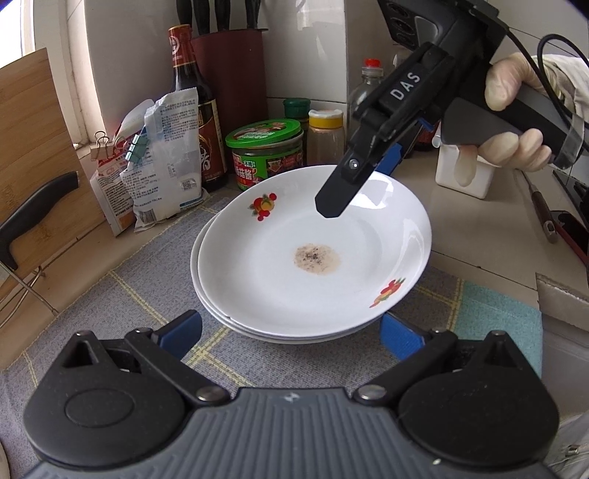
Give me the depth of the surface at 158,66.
31.9 cm
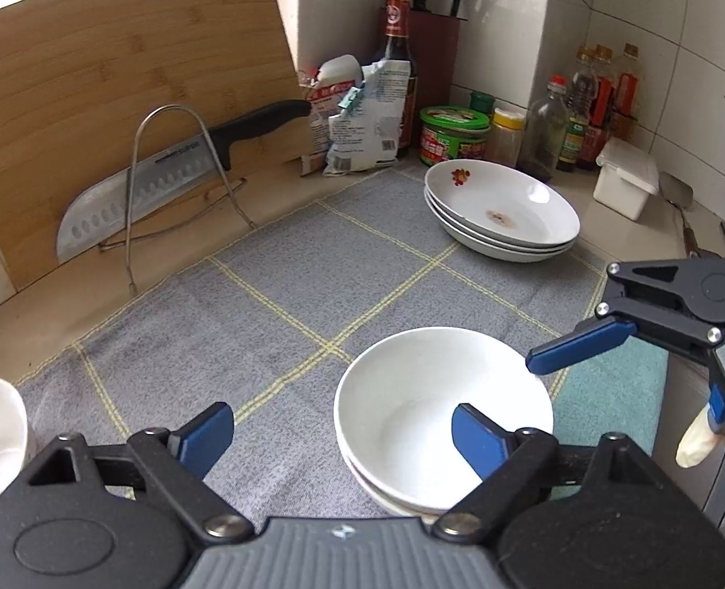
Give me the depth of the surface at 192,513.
5.9 cm
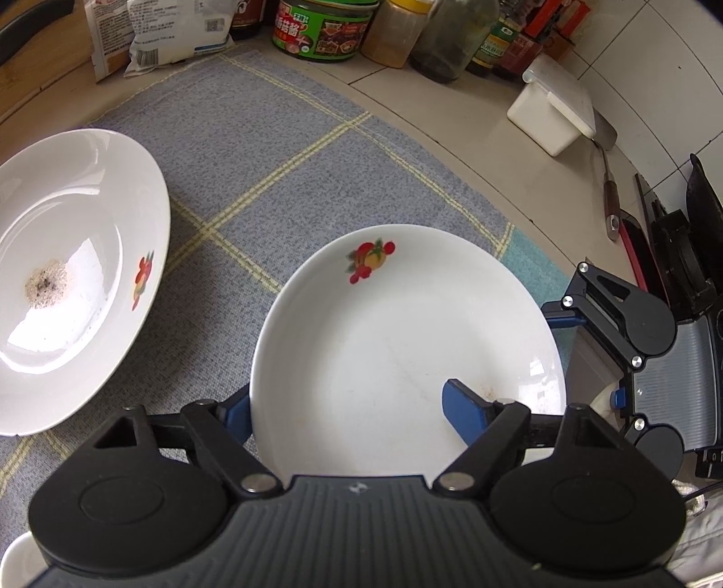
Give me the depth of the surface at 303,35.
24.3 cm
